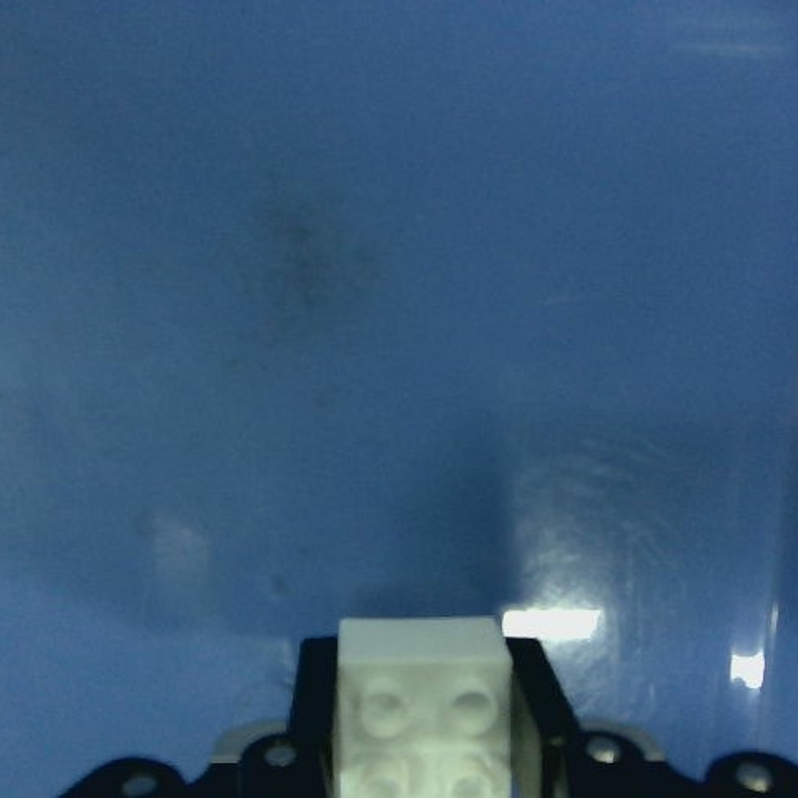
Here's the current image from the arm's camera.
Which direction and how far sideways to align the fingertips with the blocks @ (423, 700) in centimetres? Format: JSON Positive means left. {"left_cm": 0.2}
